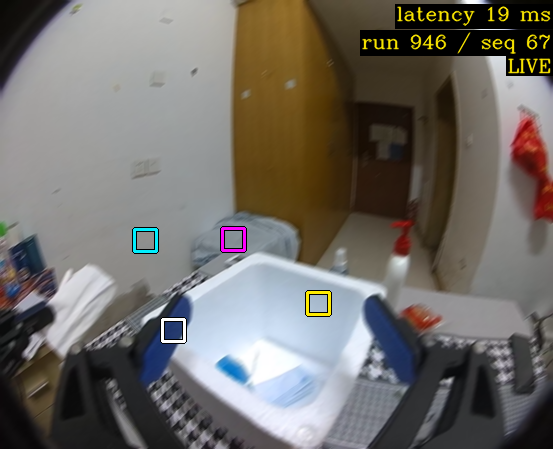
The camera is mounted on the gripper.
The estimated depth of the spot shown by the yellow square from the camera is 23.5 centimetres.
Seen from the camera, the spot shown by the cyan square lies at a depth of 103.2 centimetres.
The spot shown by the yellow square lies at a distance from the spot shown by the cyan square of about 112.4 centimetres.
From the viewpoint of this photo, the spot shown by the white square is 8.6 centimetres away.
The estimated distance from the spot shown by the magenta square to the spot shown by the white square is 127.6 centimetres.
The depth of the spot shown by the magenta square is 134.1 centimetres.
